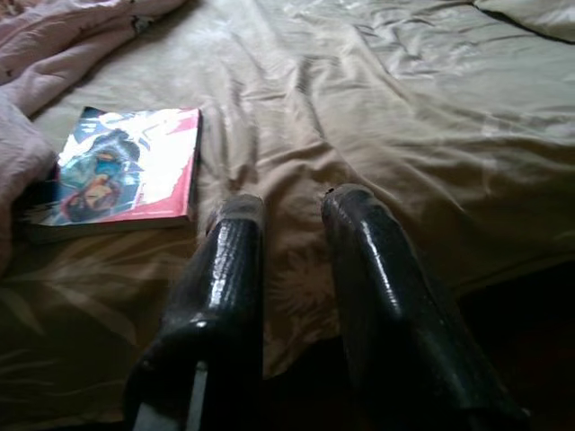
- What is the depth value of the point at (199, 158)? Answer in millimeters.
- 419 millimeters.
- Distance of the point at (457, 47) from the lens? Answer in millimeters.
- 683 millimeters.
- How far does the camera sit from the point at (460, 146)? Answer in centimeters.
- 43.2 centimeters.
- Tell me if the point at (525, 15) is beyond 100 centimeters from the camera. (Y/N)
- N.
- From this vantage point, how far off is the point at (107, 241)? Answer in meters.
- 0.335 meters.
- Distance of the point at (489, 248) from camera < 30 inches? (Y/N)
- Y.
